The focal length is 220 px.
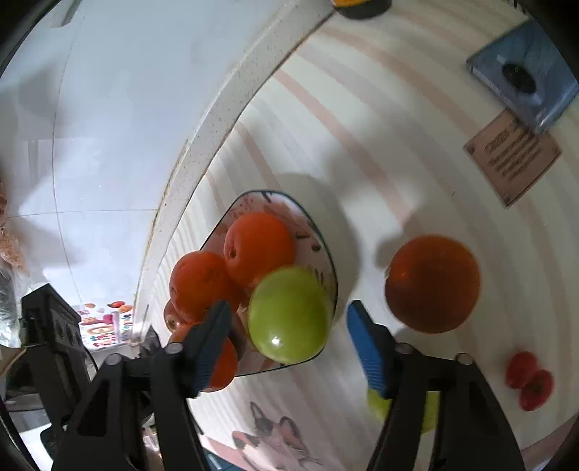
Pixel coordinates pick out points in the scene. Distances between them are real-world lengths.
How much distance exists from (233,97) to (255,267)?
0.665 ft

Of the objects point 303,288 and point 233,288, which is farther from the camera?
point 233,288

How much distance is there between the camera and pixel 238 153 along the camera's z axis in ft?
0.811

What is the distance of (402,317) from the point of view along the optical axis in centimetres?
10.3

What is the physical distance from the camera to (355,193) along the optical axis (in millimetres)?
158

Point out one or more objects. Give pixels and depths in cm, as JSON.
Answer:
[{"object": "glossy round green fruit", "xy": [290, 315], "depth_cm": 11.4}]

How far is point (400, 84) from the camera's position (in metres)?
0.122

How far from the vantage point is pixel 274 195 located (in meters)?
0.172

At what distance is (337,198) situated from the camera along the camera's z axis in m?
0.168

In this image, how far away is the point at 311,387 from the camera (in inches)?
7.58

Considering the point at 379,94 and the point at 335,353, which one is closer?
the point at 379,94

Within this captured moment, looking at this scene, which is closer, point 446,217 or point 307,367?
point 446,217

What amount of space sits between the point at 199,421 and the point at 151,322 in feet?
1.131

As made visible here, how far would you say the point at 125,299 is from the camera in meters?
0.529

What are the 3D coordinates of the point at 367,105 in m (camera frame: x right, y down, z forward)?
(0.063, -0.110, 0.142)

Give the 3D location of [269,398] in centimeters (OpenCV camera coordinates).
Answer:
(-2.3, 19.4, 23.6)

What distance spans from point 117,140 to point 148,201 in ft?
0.432

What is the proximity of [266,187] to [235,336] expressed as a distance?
177 millimetres
